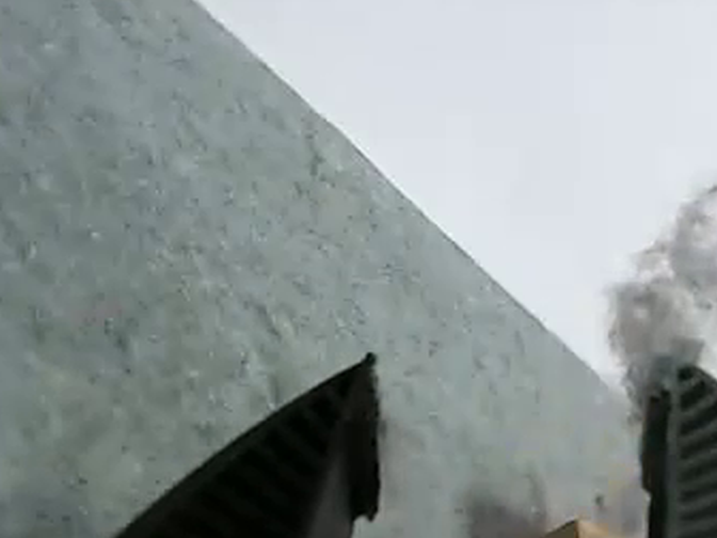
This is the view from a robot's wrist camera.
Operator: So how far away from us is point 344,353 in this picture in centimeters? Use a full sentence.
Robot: The scene depth at point 344,353 is 37.7 centimeters.
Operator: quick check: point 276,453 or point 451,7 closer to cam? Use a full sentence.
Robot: Comparing point 276,453 with point 451,7, the nearer to the camera is point 276,453.
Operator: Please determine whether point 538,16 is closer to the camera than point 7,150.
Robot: no
